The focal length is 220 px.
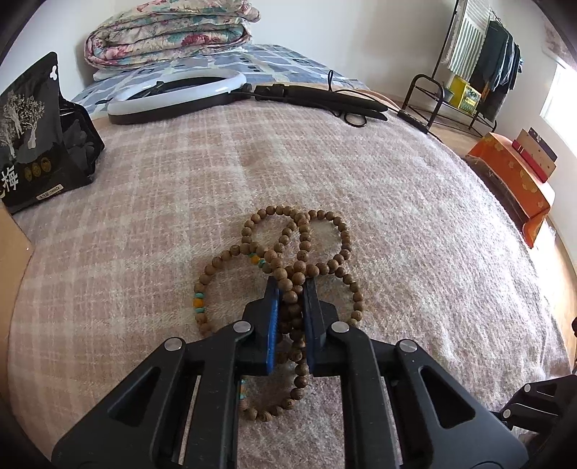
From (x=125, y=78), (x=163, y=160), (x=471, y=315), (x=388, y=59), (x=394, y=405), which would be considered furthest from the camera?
(x=388, y=59)

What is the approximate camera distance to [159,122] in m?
0.23

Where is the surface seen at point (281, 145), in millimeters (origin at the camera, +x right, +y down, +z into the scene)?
(-8, -83, 216)

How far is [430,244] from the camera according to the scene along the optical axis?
16.0 cm

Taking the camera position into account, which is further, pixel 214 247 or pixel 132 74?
pixel 132 74

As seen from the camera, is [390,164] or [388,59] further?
[388,59]

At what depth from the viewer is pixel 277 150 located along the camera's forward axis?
21.0cm

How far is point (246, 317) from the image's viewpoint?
3.42 inches

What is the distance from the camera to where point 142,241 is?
0.418 ft

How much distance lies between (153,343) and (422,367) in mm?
124

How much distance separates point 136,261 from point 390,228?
0.18 meters

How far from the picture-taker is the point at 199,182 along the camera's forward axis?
16.9cm

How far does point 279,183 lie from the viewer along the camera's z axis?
17.9 cm

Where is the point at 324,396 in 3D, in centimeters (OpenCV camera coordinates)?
(1.8, 8.5, 8.8)

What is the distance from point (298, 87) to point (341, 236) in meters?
0.26

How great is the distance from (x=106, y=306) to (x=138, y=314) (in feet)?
0.09

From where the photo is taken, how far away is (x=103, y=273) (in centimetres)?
10.7

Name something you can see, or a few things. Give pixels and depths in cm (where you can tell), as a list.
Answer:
- ring light [176,93]
- plaid-blanketed bed [396,202]: 18.6 cm
